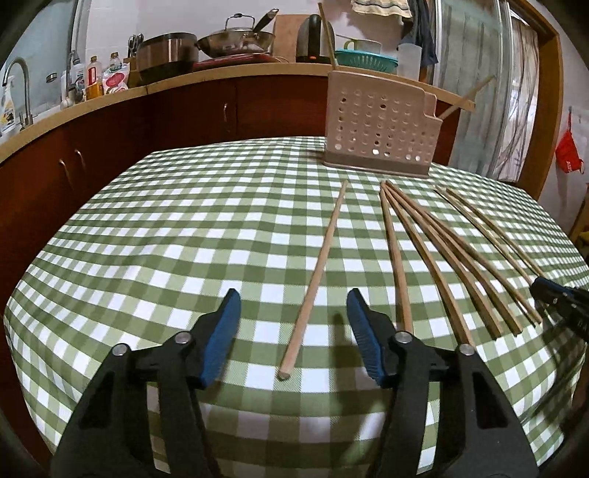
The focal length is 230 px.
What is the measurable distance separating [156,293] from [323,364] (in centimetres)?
12.3

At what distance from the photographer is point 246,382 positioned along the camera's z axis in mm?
100

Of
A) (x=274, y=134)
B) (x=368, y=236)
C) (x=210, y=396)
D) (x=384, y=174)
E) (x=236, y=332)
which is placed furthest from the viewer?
(x=274, y=134)

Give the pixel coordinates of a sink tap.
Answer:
[27,92]

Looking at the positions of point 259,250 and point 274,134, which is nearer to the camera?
point 259,250

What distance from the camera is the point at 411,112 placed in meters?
0.258

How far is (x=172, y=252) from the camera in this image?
0.172 metres

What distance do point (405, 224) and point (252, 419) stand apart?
0.704 ft

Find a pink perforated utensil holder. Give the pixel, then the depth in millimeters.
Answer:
(380,122), 276 millimeters

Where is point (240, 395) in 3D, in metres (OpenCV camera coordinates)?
(-0.027, 0.081, 0.094)

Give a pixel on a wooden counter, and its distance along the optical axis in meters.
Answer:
[220, 74], 0.534 meters

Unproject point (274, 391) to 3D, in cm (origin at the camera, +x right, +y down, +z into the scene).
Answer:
(-1.0, 8.0, 9.7)

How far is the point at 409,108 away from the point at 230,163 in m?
0.283

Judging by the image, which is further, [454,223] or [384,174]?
[384,174]

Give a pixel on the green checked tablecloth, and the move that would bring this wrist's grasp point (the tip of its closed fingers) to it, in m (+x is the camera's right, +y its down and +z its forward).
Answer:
(147, 239), offset (-0.141, -0.033, 0.055)

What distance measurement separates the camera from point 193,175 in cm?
29.8

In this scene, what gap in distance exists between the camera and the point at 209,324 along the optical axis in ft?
0.280

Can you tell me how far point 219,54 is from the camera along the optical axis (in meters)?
0.637

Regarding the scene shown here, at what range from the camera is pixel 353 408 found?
88 mm

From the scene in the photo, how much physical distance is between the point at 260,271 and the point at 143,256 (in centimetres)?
10.8

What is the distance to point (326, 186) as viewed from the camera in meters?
0.277
